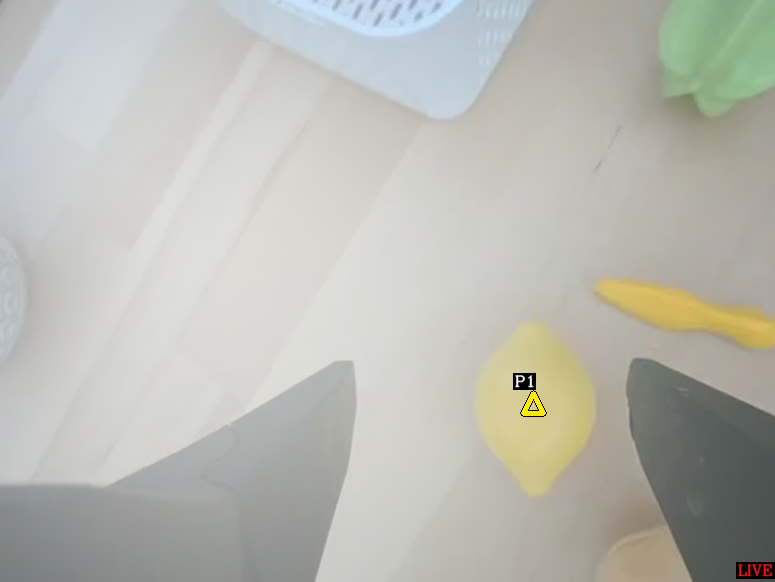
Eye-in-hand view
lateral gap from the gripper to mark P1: Right by 2.4 centimetres
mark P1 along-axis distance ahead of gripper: 5.8 centimetres
